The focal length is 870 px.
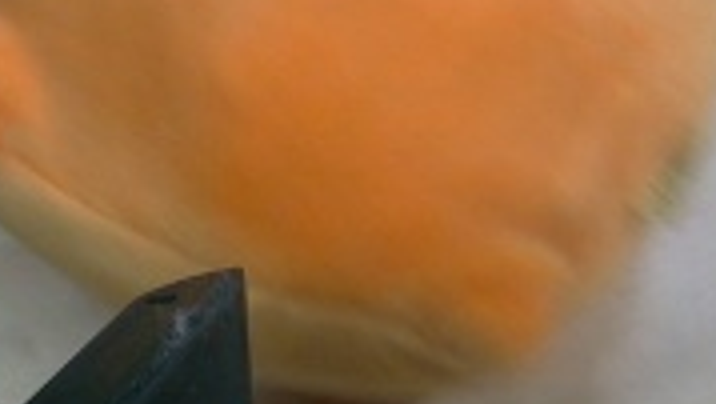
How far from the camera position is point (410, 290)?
12.1 centimetres

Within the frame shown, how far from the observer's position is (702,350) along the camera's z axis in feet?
0.58

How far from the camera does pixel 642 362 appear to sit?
179 mm

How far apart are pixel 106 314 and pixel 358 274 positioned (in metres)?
0.10

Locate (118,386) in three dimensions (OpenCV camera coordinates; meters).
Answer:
(-0.021, 0.016, 0.077)

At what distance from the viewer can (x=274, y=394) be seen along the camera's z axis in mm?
185

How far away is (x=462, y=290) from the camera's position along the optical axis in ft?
0.39

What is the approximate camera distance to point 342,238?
0.12m

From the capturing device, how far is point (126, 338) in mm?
86

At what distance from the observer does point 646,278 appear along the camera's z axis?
0.19 m

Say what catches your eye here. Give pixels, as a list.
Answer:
- plush [322,78]

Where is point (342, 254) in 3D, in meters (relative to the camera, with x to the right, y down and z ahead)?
(-0.002, 0.007, 0.122)
